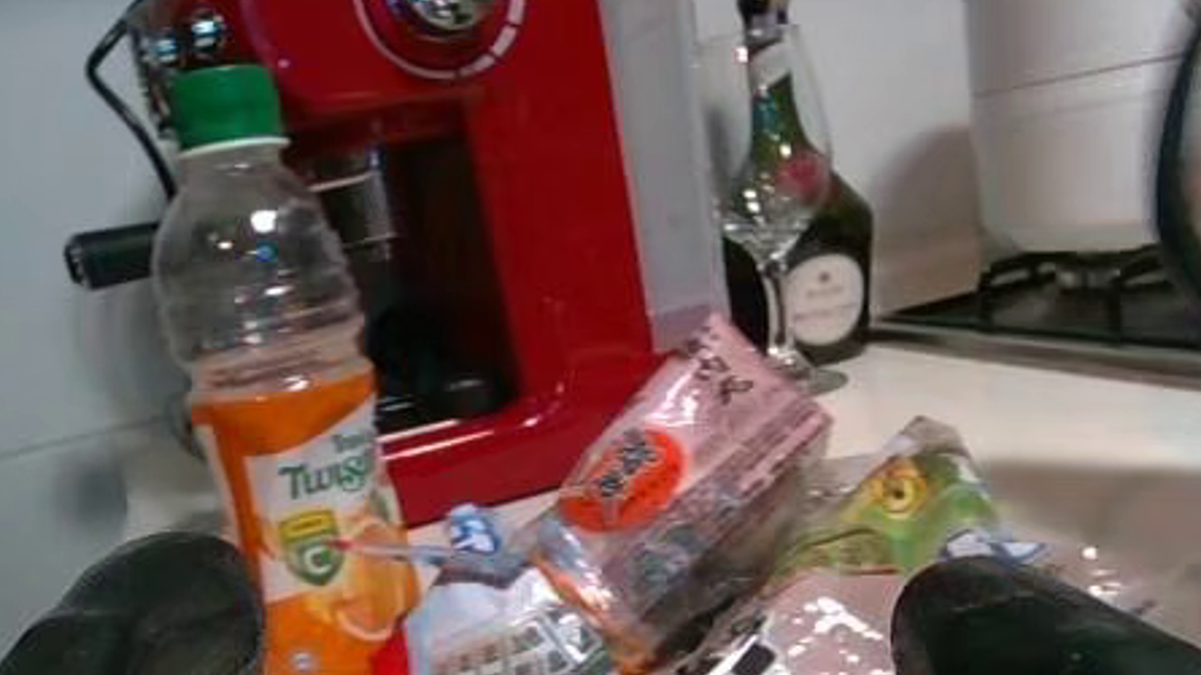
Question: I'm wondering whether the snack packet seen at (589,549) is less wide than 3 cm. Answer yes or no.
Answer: no

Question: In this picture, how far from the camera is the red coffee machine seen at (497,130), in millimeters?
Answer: 487 mm or so.

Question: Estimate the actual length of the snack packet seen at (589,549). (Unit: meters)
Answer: My estimate is 0.071 m.

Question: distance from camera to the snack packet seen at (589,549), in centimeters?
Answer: Its depth is about 25.2 cm.

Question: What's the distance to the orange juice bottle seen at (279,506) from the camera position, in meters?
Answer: 0.308 m from the camera.

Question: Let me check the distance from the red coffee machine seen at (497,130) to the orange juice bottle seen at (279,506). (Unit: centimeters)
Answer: Close to 25.0 cm.

